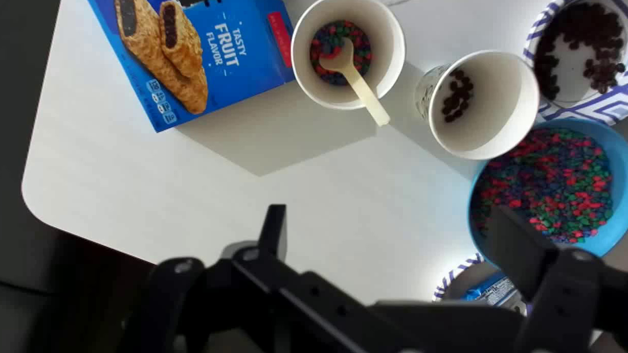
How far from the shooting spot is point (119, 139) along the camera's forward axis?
43.0 cm

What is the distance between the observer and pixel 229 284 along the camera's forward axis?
0.111 meters

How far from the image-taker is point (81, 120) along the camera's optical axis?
0.423 metres

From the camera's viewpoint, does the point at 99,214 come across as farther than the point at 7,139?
No

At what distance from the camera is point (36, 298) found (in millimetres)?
819

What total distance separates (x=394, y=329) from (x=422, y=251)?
0.420 m

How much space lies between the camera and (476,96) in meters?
0.394

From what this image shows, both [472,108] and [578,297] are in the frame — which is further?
[472,108]

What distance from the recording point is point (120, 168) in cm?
44.0

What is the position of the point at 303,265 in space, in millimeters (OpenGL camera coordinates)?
(-13, -115, -480)

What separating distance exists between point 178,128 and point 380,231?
0.268 m

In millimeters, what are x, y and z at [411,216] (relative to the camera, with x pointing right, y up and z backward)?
(119, -49, -458)

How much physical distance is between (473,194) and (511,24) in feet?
0.599

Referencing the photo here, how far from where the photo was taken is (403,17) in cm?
38.9

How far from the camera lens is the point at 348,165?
43.9 centimetres

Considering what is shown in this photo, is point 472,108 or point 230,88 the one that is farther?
point 472,108

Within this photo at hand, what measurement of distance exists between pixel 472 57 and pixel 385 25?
0.074 m
